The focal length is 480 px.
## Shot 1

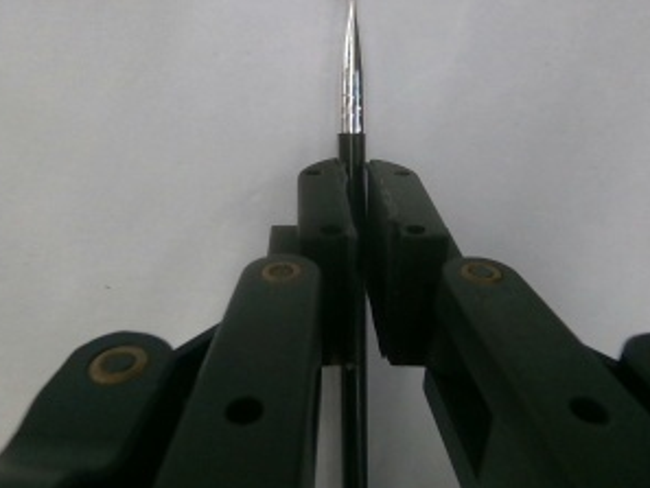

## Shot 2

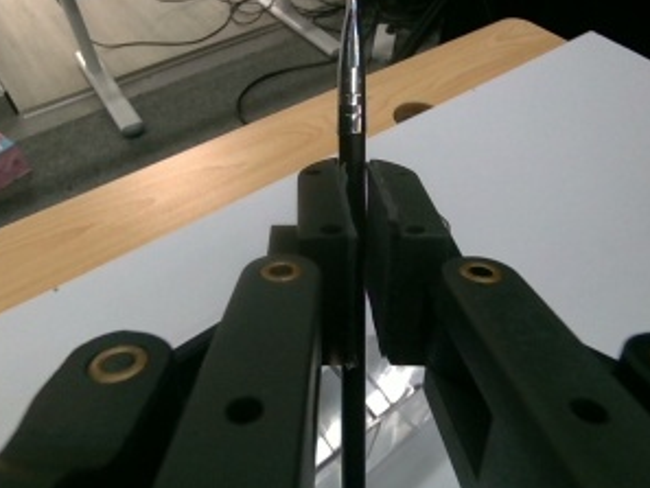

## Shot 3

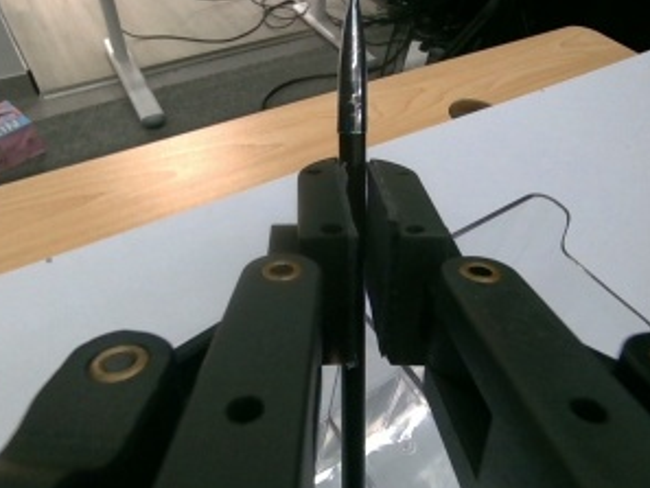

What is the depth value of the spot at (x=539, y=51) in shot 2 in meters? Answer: About 0.544 m
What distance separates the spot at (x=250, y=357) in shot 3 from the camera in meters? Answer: About 0.061 m
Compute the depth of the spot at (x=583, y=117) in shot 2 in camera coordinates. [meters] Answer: About 0.438 m
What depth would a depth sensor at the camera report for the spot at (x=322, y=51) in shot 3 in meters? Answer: About 1.765 m
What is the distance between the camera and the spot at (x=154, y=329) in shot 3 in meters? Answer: About 0.238 m
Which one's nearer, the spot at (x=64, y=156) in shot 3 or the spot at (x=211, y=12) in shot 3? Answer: The spot at (x=64, y=156) in shot 3
